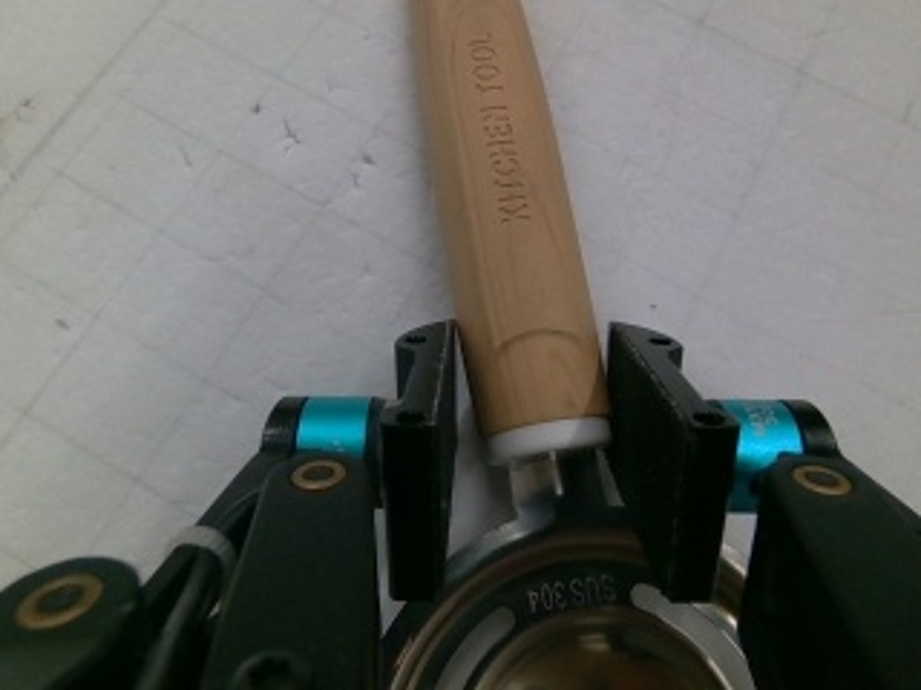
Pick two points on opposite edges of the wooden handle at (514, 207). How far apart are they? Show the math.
Actual span: about 1.9 cm
Edges: (442, 220), (567, 198)
Apparent span = sqrt((567 - 442)^2 + (220 - 198)^2) = 127 px
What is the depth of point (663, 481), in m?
0.07
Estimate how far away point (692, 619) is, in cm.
8.4
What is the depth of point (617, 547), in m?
0.08
